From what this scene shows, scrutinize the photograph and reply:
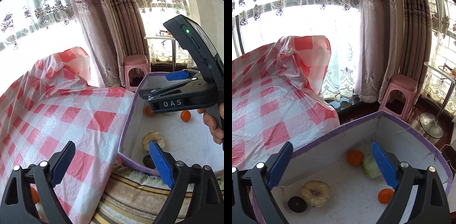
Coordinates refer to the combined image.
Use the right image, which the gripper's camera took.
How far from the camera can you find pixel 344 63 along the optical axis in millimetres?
957

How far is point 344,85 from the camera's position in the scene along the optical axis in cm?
112.0

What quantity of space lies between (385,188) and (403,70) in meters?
1.392

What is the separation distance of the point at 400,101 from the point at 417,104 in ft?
1.036

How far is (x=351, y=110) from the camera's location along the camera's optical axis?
125.3 cm

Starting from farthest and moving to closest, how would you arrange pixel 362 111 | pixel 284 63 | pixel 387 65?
pixel 362 111 → pixel 387 65 → pixel 284 63

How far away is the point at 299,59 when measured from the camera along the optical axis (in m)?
0.283

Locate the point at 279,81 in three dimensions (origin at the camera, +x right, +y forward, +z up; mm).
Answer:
(-252, 369, 123)

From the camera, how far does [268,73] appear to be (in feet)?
1.380

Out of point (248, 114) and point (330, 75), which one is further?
point (330, 75)

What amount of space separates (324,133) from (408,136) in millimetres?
181

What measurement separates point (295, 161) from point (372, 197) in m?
0.192

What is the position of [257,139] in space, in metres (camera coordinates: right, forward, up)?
(-0.180, 0.172, -0.059)

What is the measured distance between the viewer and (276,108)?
24.7 centimetres

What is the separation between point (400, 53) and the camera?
3.329 ft

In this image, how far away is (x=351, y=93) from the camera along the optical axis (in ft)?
3.969
